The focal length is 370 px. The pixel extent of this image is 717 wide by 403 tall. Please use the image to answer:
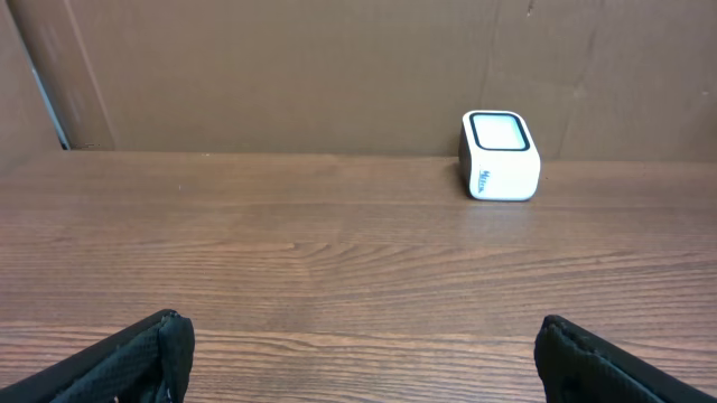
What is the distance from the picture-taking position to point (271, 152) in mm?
666

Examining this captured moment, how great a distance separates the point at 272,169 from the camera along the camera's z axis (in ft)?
1.893

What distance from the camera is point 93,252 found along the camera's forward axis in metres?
0.394

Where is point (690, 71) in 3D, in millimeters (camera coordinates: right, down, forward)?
(499, -198, 543)

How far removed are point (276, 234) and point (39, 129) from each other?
0.554 metres

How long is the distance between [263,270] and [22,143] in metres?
0.566

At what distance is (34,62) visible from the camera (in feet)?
2.047

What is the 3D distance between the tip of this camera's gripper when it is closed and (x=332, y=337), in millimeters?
219

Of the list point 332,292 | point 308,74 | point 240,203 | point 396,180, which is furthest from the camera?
point 308,74

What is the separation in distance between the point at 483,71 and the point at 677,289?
0.378 m

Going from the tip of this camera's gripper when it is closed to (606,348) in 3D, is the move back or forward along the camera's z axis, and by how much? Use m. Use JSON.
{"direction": "back", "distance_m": 0.021}

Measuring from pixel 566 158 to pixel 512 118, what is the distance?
172 millimetres

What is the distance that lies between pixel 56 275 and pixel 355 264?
30.0 centimetres

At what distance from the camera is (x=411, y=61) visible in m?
0.565

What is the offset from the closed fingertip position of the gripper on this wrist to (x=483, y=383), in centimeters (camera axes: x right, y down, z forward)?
(9.2, 9.9, 17.0)

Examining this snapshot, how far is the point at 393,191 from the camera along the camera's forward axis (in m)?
0.516

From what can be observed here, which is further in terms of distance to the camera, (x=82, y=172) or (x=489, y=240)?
(x=82, y=172)

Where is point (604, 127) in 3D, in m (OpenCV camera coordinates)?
(0.402, -0.124, 0.593)

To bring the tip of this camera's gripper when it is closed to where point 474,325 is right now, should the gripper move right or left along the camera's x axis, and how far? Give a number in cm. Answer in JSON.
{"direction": "right", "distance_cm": 10.0}

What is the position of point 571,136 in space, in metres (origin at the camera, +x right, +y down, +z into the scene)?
(0.354, -0.111, 0.604)

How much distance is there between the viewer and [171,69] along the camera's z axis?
607 millimetres

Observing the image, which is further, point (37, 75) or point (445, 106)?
point (37, 75)

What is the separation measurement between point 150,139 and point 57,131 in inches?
7.38

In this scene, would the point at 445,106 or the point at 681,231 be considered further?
the point at 445,106

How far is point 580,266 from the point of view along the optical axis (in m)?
0.377

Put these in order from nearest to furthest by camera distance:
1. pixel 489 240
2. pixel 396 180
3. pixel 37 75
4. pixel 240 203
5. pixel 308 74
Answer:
pixel 489 240 < pixel 240 203 < pixel 396 180 < pixel 308 74 < pixel 37 75

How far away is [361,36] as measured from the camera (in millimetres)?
554
